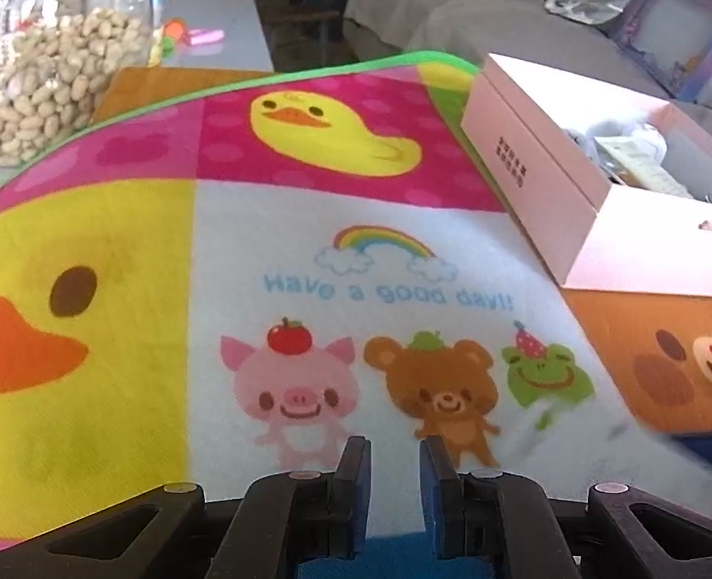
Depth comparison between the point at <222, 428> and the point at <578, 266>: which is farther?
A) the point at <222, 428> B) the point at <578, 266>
B
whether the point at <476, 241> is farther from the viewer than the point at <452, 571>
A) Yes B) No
A
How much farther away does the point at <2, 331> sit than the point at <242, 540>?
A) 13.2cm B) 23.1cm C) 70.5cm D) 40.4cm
A
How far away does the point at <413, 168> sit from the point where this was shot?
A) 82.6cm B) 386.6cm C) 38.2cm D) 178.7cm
C
